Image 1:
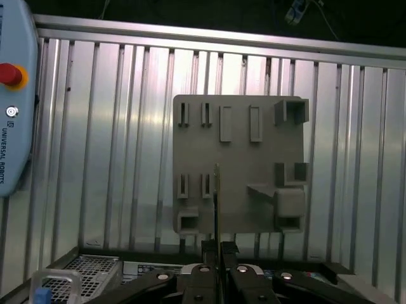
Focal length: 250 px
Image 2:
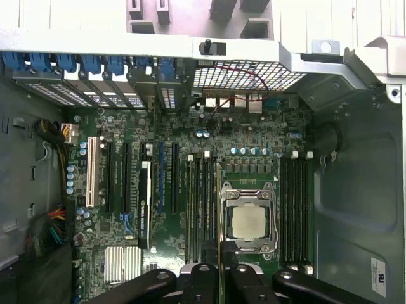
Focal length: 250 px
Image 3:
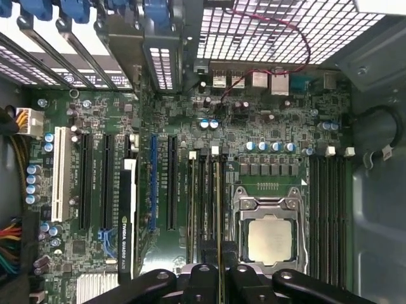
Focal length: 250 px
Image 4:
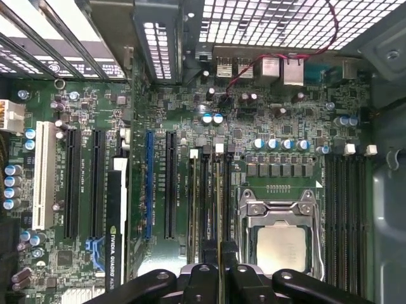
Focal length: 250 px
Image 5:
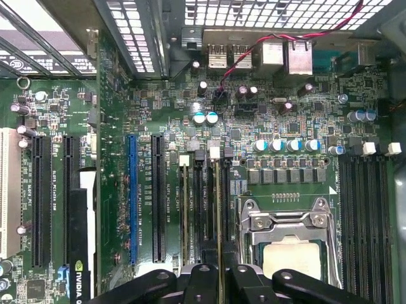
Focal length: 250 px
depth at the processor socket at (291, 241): 0.184 m
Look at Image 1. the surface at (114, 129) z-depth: 0.397 m
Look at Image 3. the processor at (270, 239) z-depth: 0.243 m
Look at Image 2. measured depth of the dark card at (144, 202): 0.252 m
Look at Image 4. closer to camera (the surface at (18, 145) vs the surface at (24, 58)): The surface at (24, 58)
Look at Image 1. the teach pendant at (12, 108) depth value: 0.356 m
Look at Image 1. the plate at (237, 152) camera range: 0.394 m
